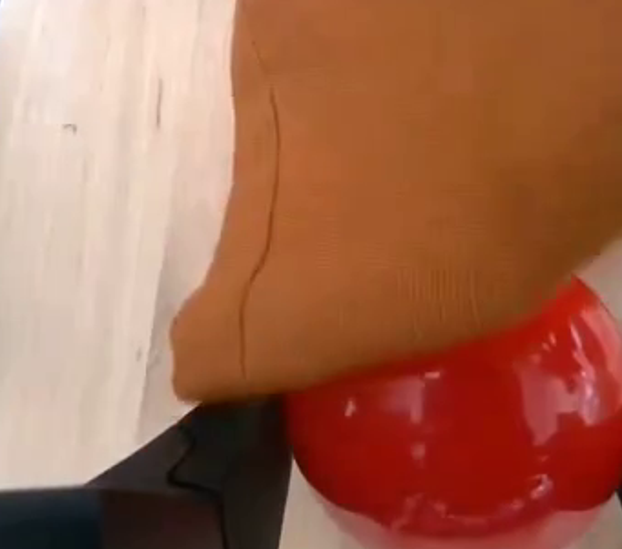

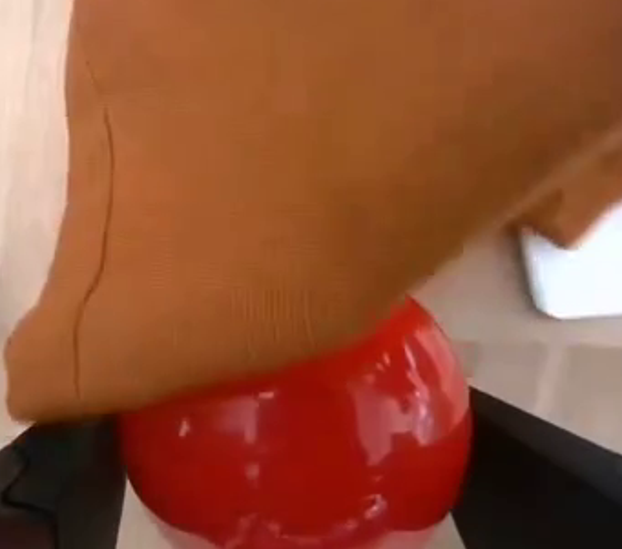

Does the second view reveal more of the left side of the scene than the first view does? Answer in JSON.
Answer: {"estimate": "no"}
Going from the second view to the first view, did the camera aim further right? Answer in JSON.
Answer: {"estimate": "no"}
